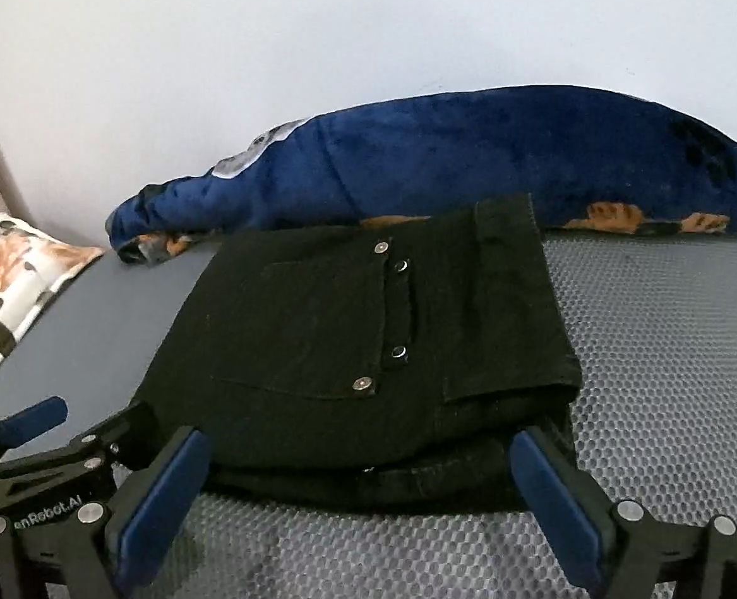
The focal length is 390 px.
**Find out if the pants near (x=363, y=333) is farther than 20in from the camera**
No

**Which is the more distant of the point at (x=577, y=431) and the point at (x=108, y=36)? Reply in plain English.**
The point at (x=108, y=36).

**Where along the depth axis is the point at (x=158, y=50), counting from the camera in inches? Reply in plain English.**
Maybe 18.0in.

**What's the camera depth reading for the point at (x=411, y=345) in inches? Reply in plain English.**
It's about 9.1in away.

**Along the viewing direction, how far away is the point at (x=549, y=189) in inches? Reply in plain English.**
About 11.1in from the camera.

